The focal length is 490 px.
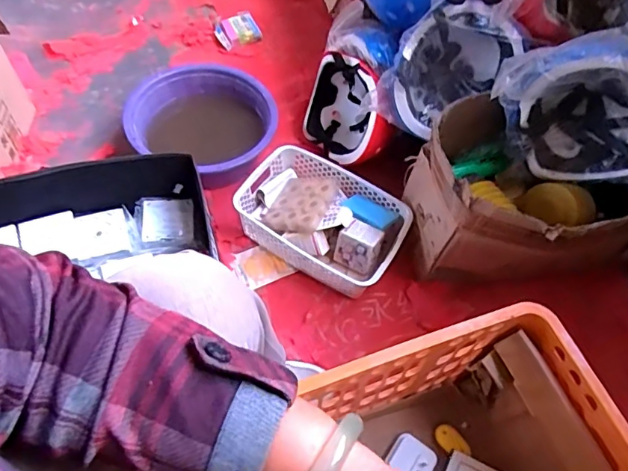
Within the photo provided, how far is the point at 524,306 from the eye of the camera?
584mm

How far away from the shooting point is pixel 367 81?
937 mm

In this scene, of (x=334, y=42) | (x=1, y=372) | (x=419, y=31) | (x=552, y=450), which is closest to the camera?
(x=1, y=372)

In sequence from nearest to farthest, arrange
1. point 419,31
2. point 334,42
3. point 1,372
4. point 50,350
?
point 1,372 < point 50,350 < point 419,31 < point 334,42

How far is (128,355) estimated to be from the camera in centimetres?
28.4

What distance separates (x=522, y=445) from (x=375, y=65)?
690 mm

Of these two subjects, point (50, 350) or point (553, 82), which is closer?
point (50, 350)

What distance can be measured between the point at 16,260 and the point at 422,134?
0.733 metres

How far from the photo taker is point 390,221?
0.915 meters

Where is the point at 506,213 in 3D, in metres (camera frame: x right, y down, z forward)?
(0.268, -0.031, 0.687)

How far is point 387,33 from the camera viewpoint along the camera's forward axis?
38.24 inches

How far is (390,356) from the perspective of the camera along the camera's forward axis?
54.9 cm

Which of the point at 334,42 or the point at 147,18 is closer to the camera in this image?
the point at 334,42

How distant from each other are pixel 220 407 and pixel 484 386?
0.546m

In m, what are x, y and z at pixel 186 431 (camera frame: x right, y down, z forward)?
(-0.071, 0.109, 0.276)

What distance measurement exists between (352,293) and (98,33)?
0.960 meters

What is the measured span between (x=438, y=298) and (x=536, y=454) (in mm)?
306

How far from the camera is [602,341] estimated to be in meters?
0.922

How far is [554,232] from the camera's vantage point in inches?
26.51

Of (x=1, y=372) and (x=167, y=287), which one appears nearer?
(x=1, y=372)

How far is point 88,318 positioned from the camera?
11.49 inches

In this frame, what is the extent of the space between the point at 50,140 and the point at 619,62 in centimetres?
107.3

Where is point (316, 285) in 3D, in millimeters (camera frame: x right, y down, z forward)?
(5, 92, 917)
